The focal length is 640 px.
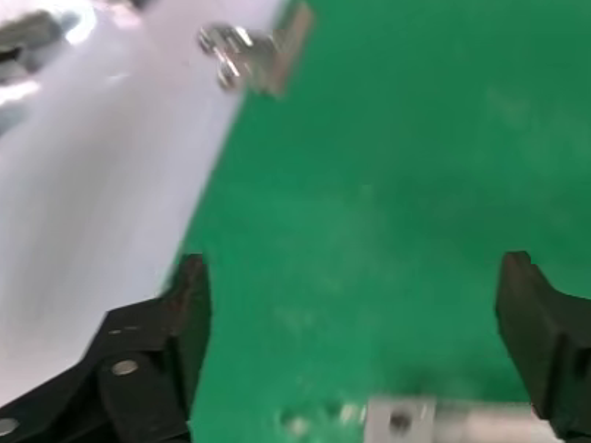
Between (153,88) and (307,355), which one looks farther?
(153,88)

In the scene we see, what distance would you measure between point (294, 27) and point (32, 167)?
256mm

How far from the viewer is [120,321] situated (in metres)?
0.132

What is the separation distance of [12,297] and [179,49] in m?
0.265

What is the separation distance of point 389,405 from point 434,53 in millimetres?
174

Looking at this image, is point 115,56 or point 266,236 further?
point 115,56

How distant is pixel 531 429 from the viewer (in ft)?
0.603

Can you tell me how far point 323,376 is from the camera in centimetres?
22.3

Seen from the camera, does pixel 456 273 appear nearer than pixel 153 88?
Yes

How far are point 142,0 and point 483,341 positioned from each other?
567 millimetres

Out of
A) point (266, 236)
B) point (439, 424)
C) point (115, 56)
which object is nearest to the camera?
point (439, 424)

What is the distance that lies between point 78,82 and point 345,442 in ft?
1.510

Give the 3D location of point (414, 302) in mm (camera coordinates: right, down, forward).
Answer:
(43, 29, 228)

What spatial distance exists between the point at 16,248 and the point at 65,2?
1.180 feet

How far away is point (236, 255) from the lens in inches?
10.33

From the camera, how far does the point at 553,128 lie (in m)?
0.253

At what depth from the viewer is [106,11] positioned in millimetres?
651

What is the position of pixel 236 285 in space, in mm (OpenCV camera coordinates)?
(-23, 26, 254)

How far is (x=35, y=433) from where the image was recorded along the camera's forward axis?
10.0 centimetres

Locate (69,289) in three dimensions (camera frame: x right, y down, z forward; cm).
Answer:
(-14.3, 4.4, 40.6)

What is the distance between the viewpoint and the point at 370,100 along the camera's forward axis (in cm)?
29.1

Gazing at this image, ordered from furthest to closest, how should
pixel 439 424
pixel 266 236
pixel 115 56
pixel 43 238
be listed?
pixel 115 56 > pixel 43 238 > pixel 266 236 > pixel 439 424

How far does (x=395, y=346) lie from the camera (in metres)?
0.221
